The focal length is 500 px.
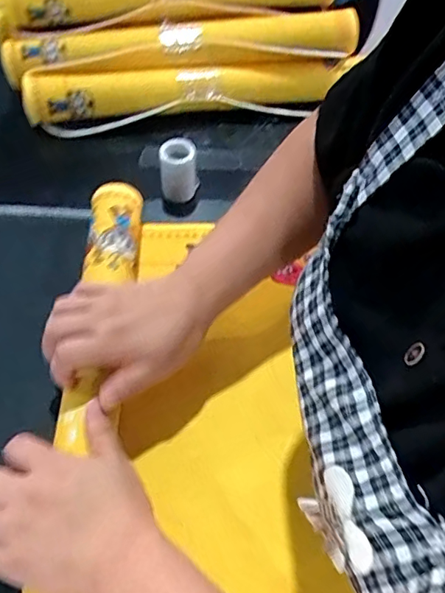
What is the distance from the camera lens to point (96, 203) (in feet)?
1.728

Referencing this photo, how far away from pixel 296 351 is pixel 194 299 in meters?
0.118

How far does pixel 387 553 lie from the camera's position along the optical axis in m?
0.226

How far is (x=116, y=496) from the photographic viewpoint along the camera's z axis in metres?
0.331

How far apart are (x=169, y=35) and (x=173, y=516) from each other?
0.649 m

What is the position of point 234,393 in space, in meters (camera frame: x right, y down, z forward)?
(0.011, 0.090, 0.456)

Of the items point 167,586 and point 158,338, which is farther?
point 158,338

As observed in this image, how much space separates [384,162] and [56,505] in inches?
11.70

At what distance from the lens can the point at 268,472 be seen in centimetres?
42.6

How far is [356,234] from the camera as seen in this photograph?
29.5 cm

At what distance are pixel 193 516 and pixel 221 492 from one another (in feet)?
0.100

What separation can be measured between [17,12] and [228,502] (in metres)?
0.943

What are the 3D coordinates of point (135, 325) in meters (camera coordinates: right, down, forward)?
(-0.070, 0.023, 0.398)

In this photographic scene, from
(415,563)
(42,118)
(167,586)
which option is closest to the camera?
(415,563)

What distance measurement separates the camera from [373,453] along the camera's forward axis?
0.249 metres

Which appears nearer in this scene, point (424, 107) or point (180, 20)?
point (424, 107)

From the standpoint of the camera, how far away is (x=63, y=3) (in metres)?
0.746

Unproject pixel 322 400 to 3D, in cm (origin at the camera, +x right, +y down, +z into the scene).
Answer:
(6.0, 6.2, 29.5)

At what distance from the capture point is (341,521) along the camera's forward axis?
0.249m

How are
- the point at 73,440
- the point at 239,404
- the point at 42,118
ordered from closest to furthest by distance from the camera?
the point at 73,440
the point at 239,404
the point at 42,118

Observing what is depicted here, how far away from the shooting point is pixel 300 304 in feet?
1.071

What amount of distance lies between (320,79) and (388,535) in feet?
2.289

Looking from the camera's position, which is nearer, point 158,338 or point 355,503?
point 355,503
